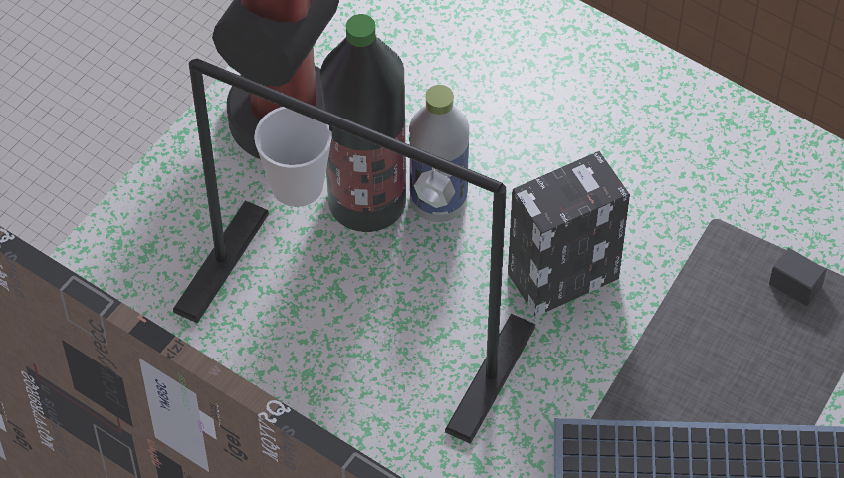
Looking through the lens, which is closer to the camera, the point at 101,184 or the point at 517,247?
the point at 517,247

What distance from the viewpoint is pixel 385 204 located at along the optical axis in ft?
8.309

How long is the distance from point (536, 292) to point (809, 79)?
585 millimetres

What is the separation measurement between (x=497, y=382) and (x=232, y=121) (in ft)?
1.452

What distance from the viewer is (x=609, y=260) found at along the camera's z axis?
248.8 cm

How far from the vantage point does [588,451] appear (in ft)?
7.857

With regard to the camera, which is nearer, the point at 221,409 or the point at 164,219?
the point at 221,409

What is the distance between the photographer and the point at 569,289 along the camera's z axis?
2.494 metres

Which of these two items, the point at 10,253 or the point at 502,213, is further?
the point at 502,213

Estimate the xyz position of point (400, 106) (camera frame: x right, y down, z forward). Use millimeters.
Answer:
(-22, -139, 2414)

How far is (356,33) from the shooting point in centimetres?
232.7

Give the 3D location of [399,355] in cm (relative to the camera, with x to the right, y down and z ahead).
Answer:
(-2.4, 12.5, 248.0)

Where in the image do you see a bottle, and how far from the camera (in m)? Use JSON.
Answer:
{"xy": [442, 140], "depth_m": 2.457}

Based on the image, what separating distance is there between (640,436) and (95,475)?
579mm

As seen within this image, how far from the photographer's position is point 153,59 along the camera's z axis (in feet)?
11.536

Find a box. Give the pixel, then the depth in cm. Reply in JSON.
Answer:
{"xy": [567, 233], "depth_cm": 239.6}

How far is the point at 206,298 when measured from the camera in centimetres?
250.6

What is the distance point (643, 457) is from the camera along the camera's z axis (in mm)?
2394

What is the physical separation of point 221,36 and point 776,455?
73.8 centimetres
